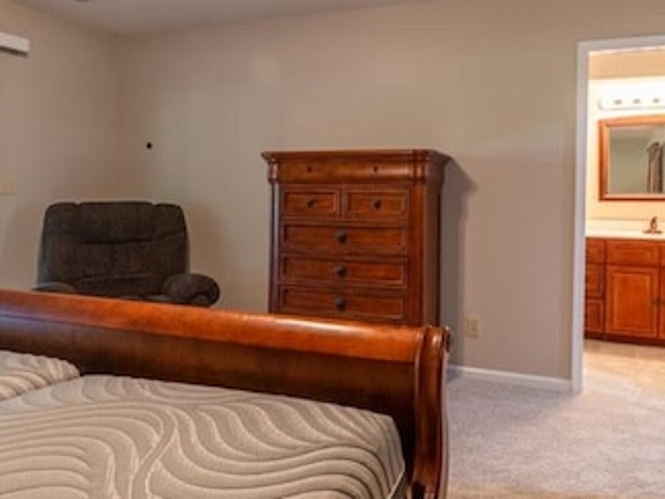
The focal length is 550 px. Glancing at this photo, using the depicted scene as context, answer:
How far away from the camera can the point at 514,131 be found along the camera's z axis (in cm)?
321

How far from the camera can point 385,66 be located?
3.50 m

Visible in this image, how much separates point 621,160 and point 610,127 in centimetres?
29

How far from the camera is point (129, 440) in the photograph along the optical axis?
1085 mm

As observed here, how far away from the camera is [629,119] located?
172 inches

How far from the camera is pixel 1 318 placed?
6.02ft

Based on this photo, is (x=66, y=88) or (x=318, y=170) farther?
(x=66, y=88)

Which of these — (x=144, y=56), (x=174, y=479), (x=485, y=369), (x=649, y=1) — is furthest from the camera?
(x=144, y=56)

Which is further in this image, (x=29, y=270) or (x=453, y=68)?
(x=29, y=270)

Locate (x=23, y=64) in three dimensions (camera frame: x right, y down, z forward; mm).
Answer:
(-2031, -1246, 3713)

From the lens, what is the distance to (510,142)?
10.6 ft

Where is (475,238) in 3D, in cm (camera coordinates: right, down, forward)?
(90, -8, 338)

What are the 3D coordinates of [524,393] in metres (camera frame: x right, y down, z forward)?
(1.12, 0.82, 3.22)

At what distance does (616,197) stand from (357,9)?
2751mm

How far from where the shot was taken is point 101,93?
430cm

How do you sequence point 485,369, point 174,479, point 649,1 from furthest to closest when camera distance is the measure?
point 485,369 → point 649,1 → point 174,479

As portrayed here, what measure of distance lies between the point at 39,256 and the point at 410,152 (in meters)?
2.46

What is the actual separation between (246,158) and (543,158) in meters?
2.06

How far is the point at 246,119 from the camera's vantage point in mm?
3963

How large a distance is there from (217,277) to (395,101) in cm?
184

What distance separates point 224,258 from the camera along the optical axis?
4.17 m

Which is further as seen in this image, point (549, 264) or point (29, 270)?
point (29, 270)

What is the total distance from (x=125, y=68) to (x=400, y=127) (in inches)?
92.6
